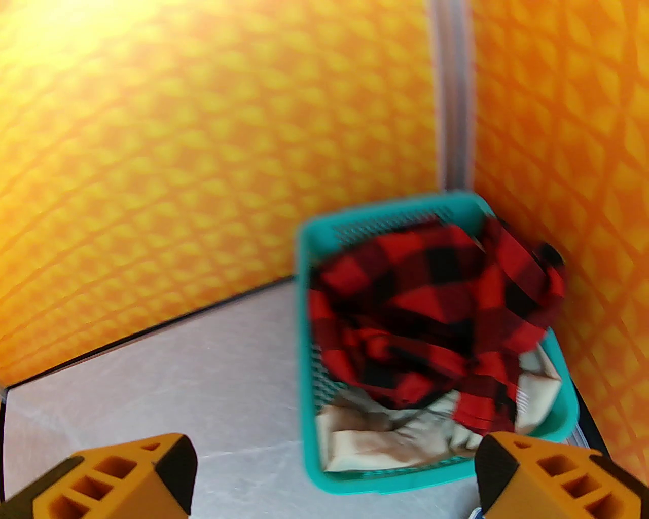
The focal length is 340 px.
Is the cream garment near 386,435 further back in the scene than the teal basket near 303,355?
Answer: Nope.
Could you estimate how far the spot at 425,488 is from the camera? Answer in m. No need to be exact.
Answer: 0.30 metres.
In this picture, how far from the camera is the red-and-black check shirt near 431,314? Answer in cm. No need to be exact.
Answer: 31 centimetres.
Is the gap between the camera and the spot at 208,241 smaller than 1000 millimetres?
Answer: Yep.
